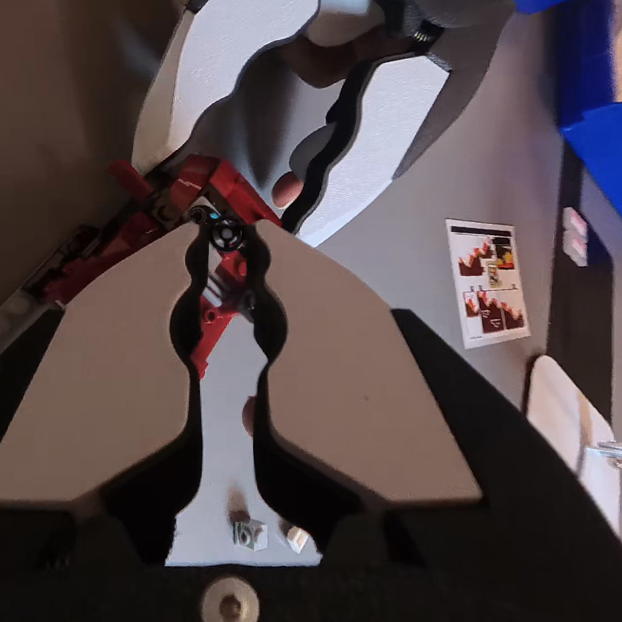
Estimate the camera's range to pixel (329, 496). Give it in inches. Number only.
2.8

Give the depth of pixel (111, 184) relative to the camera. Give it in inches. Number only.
6.6

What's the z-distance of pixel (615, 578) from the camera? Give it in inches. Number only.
2.6

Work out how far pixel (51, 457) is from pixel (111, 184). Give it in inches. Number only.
5.0

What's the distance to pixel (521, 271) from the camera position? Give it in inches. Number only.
16.3

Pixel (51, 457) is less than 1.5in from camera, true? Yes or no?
No.

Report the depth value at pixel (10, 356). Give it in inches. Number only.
3.1

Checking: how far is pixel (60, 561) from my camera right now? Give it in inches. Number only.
2.4

